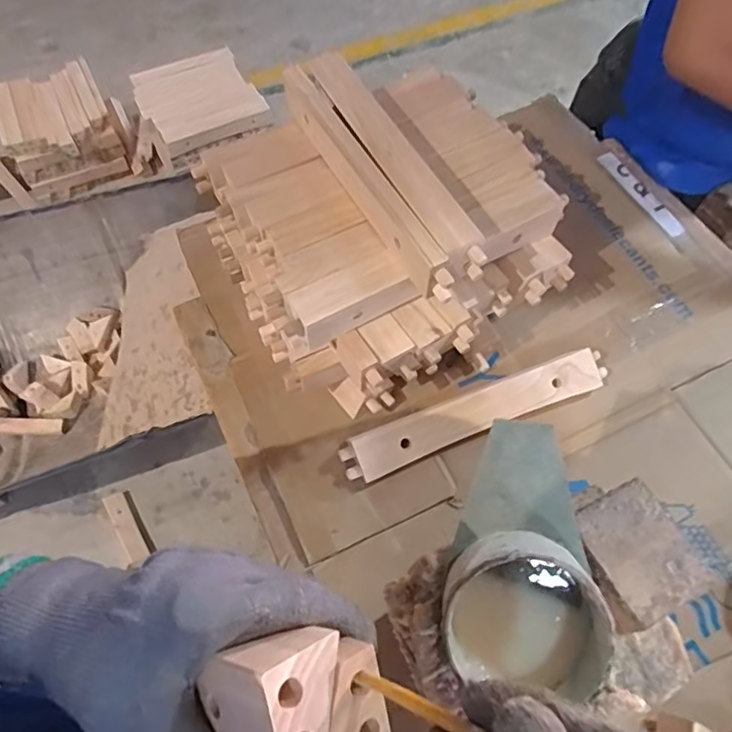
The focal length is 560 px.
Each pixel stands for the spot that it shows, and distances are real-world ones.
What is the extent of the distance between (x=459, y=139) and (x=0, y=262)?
1135 mm

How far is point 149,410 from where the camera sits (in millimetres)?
1057

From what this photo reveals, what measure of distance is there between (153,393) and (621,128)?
88.0 cm

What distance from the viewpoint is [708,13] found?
456 millimetres

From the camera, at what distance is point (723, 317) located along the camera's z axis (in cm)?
59.9

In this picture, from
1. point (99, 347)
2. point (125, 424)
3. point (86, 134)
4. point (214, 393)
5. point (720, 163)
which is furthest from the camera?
point (86, 134)

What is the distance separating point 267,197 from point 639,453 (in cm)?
41.9

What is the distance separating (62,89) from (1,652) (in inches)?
64.07

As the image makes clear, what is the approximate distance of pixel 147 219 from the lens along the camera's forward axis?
126.4 centimetres

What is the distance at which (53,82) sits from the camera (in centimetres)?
145.1

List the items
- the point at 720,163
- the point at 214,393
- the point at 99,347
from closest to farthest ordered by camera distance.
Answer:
1. the point at 214,393
2. the point at 720,163
3. the point at 99,347

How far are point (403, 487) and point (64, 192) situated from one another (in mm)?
1422

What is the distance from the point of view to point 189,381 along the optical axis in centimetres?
103.5

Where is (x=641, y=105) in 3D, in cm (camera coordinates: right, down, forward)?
(32.8, -31.1, 67.2)

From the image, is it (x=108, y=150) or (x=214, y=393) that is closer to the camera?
(x=214, y=393)

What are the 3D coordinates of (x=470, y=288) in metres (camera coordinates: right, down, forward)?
(0.091, -0.068, 0.491)

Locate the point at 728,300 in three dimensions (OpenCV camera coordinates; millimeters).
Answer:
(391, -71, 609)

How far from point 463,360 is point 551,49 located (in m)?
1.951

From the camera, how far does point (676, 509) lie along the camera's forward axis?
51.1 cm

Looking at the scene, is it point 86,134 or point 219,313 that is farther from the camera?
point 86,134

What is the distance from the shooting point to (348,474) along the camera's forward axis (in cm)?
50.7

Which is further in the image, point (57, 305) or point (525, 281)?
point (57, 305)

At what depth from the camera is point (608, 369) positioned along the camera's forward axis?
57.3 centimetres
